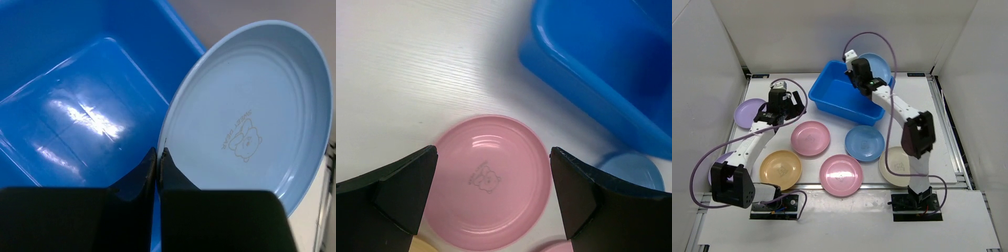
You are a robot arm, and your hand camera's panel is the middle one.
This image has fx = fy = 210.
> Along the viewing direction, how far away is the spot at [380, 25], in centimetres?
The spot at [380, 25] sits 27.0 centimetres from the camera.
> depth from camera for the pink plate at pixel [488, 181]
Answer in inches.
The pink plate at pixel [488, 181] appears at a camera distance of 12.5 inches.
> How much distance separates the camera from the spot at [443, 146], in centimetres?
The distance between the lens and the spot at [443, 146] is 28.9 centimetres.
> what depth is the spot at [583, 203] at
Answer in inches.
In this image, the depth of the spot at [583, 203] is roughly 3.5 inches.
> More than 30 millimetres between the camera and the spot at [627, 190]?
Yes
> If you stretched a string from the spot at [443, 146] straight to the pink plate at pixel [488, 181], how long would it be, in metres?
Between the spot at [443, 146] and the pink plate at pixel [488, 181], the distance is 0.088 metres.
